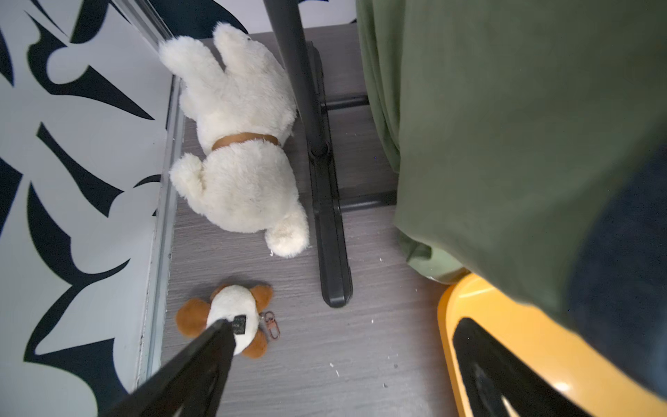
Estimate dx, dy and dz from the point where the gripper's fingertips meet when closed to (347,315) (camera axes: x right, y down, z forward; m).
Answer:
(0.009, 0.088, 0.205)

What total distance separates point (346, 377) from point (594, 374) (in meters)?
0.29

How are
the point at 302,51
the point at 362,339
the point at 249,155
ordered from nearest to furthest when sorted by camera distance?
the point at 302,51 < the point at 249,155 < the point at 362,339

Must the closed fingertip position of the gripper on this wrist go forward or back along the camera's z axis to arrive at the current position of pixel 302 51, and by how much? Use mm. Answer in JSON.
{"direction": "forward", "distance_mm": 88}

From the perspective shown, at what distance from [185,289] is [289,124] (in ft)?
0.85

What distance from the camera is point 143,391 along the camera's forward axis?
6.2cm

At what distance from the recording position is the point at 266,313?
30.2cm

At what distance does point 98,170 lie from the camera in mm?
318

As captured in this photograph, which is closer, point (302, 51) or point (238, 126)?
point (302, 51)

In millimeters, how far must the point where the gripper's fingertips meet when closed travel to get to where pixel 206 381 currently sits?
49

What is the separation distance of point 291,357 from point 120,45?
51.4 centimetres

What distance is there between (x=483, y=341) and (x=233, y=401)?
12.61 inches

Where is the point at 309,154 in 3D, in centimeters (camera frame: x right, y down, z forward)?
(-4.3, -6.1, 32.8)

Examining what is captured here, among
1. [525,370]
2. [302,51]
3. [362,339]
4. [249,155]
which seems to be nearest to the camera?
[525,370]

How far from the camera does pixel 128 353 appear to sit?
32.7cm

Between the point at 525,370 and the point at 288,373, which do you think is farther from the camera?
the point at 288,373

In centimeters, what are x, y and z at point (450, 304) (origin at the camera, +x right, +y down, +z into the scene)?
(11.2, 9.8, 23.6)

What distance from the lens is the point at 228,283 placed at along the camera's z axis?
1.036 ft

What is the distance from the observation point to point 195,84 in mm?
270

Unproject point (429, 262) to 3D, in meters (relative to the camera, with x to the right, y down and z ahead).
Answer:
(0.094, 0.061, 0.246)

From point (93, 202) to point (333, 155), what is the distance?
0.33 m

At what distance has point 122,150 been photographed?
35.8 cm

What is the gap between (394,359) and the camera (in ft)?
0.94

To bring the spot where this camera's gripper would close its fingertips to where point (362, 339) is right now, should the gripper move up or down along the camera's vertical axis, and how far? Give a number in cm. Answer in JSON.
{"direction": "down", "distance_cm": 11.2}

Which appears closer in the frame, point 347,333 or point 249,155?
point 249,155

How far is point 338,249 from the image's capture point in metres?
0.29

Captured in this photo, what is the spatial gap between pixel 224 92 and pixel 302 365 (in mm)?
322
